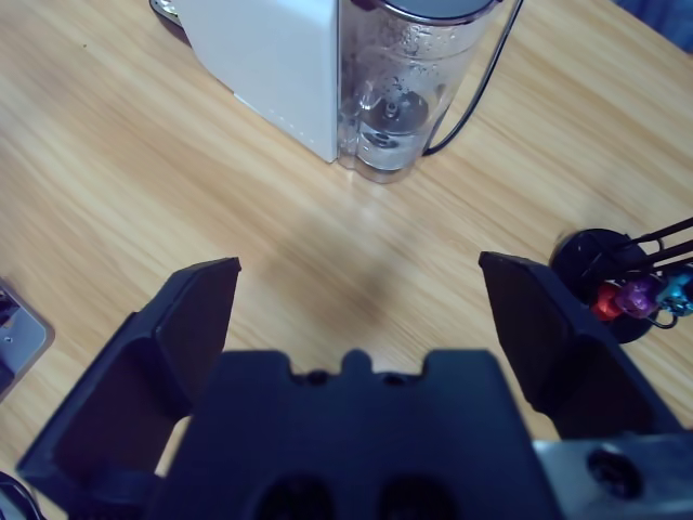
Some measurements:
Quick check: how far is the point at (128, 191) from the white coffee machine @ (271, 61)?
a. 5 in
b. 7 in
b.
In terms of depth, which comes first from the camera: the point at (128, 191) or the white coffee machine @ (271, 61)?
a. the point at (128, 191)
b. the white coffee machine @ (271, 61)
b.
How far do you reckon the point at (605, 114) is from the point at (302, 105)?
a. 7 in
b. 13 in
b.
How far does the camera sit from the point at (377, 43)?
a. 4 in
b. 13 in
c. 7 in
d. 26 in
c.
